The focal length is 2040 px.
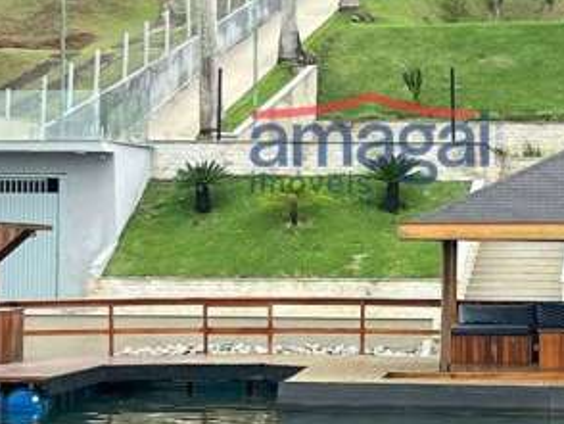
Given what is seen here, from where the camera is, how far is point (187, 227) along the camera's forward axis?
50790 mm

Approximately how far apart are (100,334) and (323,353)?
6067 millimetres

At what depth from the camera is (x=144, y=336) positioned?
139ft

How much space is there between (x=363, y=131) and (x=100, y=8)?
2556 centimetres

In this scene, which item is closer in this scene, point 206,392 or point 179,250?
point 206,392

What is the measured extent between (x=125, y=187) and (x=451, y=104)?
9.30m

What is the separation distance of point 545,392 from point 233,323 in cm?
1465

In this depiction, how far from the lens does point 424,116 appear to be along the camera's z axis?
193 ft

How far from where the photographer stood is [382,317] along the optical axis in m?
45.5

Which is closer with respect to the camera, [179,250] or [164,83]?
[179,250]

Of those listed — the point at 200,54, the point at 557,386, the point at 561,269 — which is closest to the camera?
the point at 557,386

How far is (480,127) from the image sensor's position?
53444mm

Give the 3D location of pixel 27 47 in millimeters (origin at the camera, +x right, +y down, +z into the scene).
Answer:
(-8958, -5826, 72306)

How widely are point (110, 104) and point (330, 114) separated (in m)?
10.5

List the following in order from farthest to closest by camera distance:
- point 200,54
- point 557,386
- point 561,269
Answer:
point 200,54 > point 561,269 > point 557,386

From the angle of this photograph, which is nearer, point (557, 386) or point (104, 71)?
point (557, 386)

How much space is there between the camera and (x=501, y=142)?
53707 mm

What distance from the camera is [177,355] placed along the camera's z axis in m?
37.7

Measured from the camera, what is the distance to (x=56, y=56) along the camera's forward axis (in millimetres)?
67864

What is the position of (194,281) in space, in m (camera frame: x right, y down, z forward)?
(-2.03, 1.61, 47.74)

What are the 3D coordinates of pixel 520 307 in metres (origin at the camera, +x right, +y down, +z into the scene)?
(4.23, 1.70, 35.99)

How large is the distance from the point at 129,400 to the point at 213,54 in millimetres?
21204

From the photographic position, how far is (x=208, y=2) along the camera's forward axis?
5595cm
